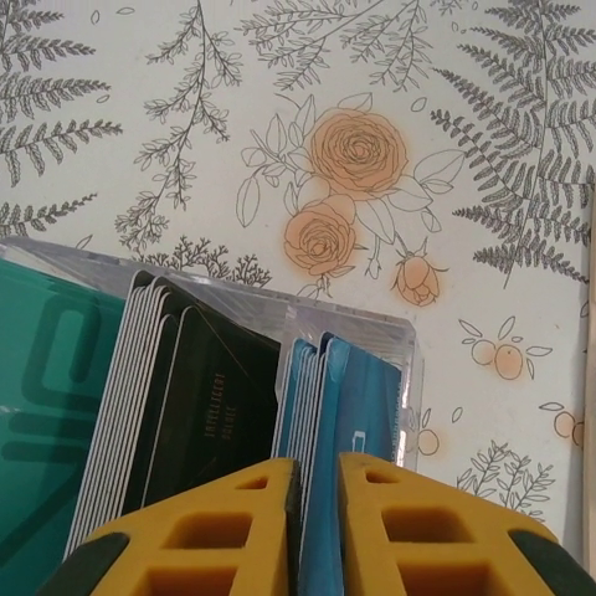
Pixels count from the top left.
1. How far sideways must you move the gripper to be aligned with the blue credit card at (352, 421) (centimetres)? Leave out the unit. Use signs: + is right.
+0.9
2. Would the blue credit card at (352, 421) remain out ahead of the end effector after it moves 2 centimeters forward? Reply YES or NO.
YES
